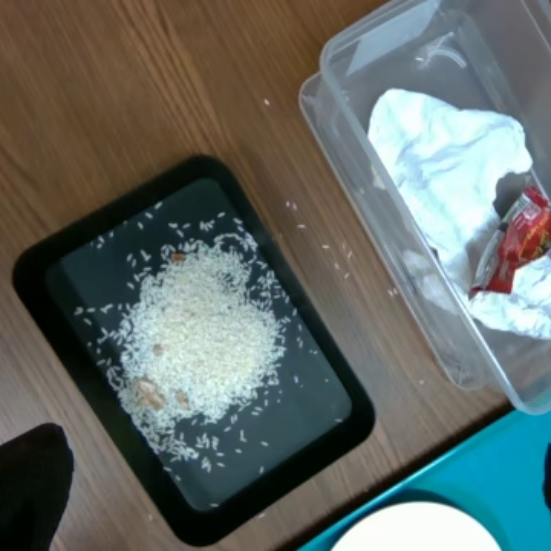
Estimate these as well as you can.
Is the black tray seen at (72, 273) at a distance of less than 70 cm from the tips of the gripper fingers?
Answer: Yes
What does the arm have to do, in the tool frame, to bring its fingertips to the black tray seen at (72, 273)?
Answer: 19.8 cm left, 10.4 cm down, 29.7 cm forward
